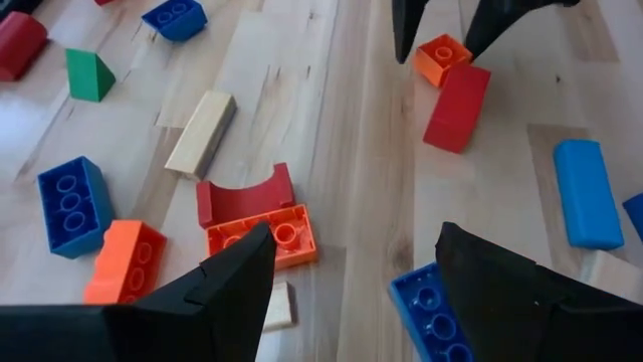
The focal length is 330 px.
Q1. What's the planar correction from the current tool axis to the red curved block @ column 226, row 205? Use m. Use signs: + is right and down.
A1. -0.076, 0.032

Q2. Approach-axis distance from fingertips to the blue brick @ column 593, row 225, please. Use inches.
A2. 3.3

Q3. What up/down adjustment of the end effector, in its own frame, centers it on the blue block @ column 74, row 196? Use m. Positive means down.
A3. 0.027

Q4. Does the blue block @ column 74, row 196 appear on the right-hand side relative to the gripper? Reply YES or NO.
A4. NO.

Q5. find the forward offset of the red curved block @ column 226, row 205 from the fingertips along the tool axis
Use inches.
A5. 4.0

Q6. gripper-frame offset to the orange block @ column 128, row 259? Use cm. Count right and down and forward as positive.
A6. -12.4, 4.9, 6.3

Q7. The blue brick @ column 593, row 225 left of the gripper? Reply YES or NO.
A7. NO.

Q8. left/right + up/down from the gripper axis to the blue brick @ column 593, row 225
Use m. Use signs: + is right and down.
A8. 0.157, 0.037

